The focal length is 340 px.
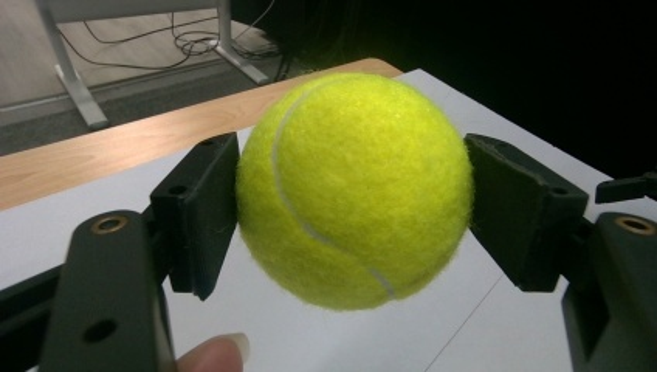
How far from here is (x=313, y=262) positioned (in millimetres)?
89

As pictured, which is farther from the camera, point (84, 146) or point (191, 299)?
point (84, 146)

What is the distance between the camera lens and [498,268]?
31.2cm

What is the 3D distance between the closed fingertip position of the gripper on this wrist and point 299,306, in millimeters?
174

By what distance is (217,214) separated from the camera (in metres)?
0.09

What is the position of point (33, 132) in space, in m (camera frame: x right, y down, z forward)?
(-1.136, -0.206, 1.285)

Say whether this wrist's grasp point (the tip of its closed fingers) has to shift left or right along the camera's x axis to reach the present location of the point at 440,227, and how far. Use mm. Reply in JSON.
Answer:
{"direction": "right", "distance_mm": 25}

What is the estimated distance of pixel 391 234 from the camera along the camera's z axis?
85 millimetres

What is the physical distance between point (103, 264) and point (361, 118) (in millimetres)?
65

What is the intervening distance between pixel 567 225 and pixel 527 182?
0.01m

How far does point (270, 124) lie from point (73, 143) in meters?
0.38

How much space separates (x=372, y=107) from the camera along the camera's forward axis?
0.09 meters

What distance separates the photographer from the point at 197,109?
0.45 metres

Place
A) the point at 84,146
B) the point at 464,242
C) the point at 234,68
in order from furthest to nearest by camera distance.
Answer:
the point at 234,68 → the point at 84,146 → the point at 464,242

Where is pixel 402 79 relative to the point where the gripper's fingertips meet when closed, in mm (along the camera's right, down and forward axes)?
(119, -173, 455)

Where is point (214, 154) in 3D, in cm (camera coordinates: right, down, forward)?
(-3.2, -0.9, 9.4)

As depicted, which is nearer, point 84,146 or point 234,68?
point 84,146

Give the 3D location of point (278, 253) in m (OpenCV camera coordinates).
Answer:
(-0.014, 0.019, 0.093)

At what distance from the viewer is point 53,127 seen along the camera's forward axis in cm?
132.1

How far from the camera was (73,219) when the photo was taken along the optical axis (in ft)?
0.90

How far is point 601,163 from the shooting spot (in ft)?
2.98

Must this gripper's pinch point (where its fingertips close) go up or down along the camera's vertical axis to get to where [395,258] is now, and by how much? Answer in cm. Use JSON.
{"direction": "down", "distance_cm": 2.3}

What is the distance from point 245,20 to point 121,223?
7.079 feet

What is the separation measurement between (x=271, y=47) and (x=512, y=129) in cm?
194.1

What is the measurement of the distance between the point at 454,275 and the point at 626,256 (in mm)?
252

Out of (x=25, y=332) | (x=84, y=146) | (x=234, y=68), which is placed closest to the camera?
(x=25, y=332)

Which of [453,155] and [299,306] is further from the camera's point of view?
[299,306]
